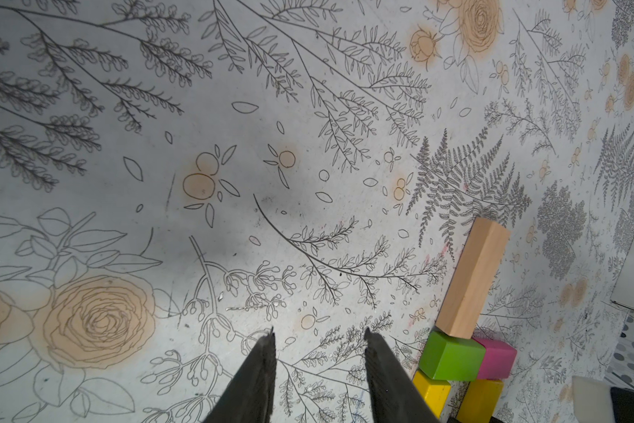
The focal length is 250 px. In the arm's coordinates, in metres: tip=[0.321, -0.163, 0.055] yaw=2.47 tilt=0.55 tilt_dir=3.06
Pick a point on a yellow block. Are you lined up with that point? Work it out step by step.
Yellow block: at (484, 390)
Where the gripper would land: (279, 291)
Error right in the image ≈ 0.192 m
Error up in the image ≈ -0.136 m
Image right, in the arm's axes = (cos(yaw), sin(yaw)) = (cos(2.47), sin(2.47)) = (-0.783, 0.622)
Image up, in the arm's axes = (-sin(yaw), cos(yaw)) = (-0.622, -0.783)
Move = error right × image right + error up × image up = 0.192 × (-0.783, 0.622) + (-0.136) × (-0.622, -0.783) = (-0.066, 0.226) m
Goal = tip + move = (0.321, -0.163) + (-0.066, 0.226) = (0.255, 0.063) m
Distance to move = √((-0.066)² + 0.226²) = 0.235 m
Lined up (within 0.02 m)? 0.235 ≥ 0.02, so no
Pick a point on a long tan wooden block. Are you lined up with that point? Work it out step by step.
Long tan wooden block: at (484, 248)
Where the gripper would land: (279, 291)
Error right in the image ≈ 0.155 m
Error up in the image ≈ 0.002 m
Image right, in the arm's axes = (cos(yaw), sin(yaw)) = (cos(2.47), sin(2.47)) = (-0.783, 0.622)
Image up, in the arm's axes = (-sin(yaw), cos(yaw)) = (-0.622, -0.783)
Move = error right × image right + error up × image up = 0.155 × (-0.783, 0.622) + 0.002 × (-0.622, -0.783) = (-0.123, 0.095) m
Goal = tip + move = (0.321, -0.163) + (-0.123, 0.095) = (0.198, -0.068) m
Distance to move = √((-0.123)² + 0.095²) = 0.155 m
Lined up (within 0.02 m)? 0.155 ≥ 0.02, so no
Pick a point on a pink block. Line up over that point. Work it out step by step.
Pink block: at (499, 358)
Where the gripper would land: (279, 291)
Error right in the image ≈ 0.204 m
Error up in the image ≈ -0.105 m
Image right, in the arm's axes = (cos(yaw), sin(yaw)) = (cos(2.47), sin(2.47)) = (-0.783, 0.622)
Image up, in the arm's axes = (-sin(yaw), cos(yaw)) = (-0.622, -0.783)
Move = error right × image right + error up × image up = 0.204 × (-0.783, 0.622) + (-0.105) × (-0.622, -0.783) = (-0.094, 0.209) m
Goal = tip + move = (0.321, -0.163) + (-0.094, 0.209) = (0.227, 0.046) m
Distance to move = √((-0.094)² + 0.209²) = 0.229 m
Already lined up (within 0.02 m)? 0.229 ≥ 0.02, so no
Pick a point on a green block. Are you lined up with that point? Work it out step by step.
Green block: at (453, 356)
Where the gripper would land: (279, 291)
Error right in the image ≈ 0.133 m
Error up in the image ≈ -0.077 m
Image right, in the arm's axes = (cos(yaw), sin(yaw)) = (cos(2.47), sin(2.47)) = (-0.783, 0.622)
Image up, in the arm's axes = (-sin(yaw), cos(yaw)) = (-0.622, -0.783)
Move = error right × image right + error up × image up = 0.133 × (-0.783, 0.622) + (-0.077) × (-0.622, -0.783) = (-0.056, 0.143) m
Goal = tip + move = (0.321, -0.163) + (-0.056, 0.143) = (0.265, -0.020) m
Distance to move = √((-0.056)² + 0.143²) = 0.154 m
Lined up (within 0.02 m)? 0.154 ≥ 0.02, so no
